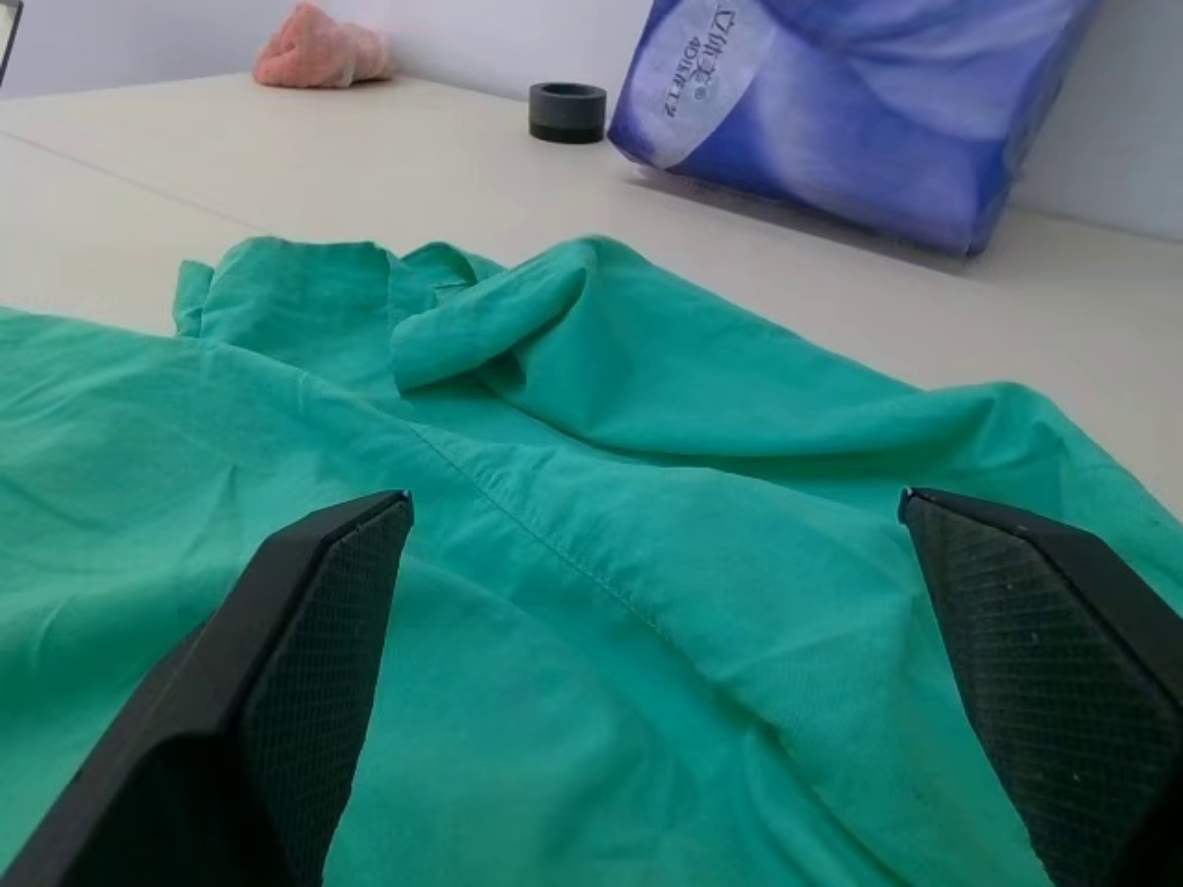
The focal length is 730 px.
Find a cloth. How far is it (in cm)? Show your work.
Pixel: (315, 50)
Edge pixels: (267, 43), (389, 47)
Size in the image = sqrt((389 - 267)^2 + (47 - 43)^2) = 122 px
Physical size ≈ 11.5 cm
Depth = focal length * physical size / size in the image = 730 * 11.5 / 122 = 68.8 cm
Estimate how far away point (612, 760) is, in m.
0.143
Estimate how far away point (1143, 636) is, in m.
0.063
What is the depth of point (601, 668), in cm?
16.4
